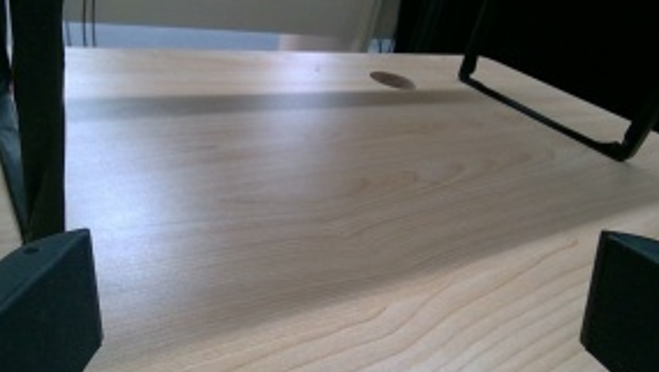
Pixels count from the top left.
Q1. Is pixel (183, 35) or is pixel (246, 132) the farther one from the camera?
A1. Pixel (183, 35) lies farther out.

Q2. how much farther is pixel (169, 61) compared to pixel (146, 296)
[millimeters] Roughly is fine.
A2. Just about 237mm.

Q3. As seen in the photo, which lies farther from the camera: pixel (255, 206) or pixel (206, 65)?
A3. Pixel (206, 65) sits farther back.

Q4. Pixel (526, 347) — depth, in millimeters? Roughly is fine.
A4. Maybe 210mm.

